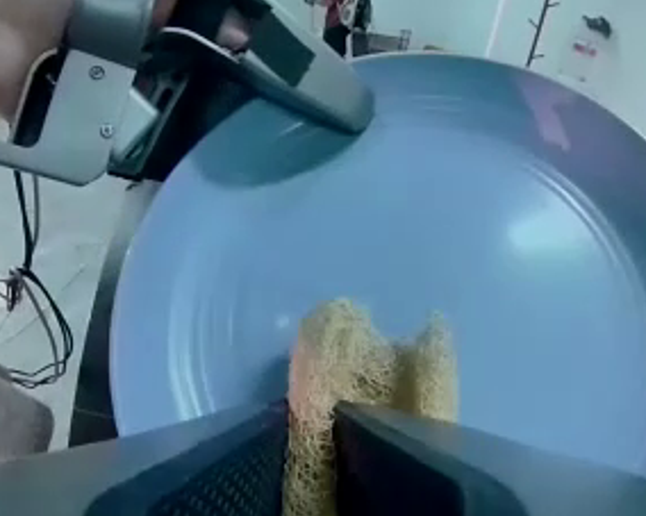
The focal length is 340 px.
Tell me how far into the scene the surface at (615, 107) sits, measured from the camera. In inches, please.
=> roughly 75.3 in
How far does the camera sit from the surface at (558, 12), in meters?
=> roughly 2.112 m
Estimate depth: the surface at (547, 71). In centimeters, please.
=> roughly 235.7 cm
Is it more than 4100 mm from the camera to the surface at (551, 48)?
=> no
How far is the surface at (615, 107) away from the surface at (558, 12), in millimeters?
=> roughly 979 mm
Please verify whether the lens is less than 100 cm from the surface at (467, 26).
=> no
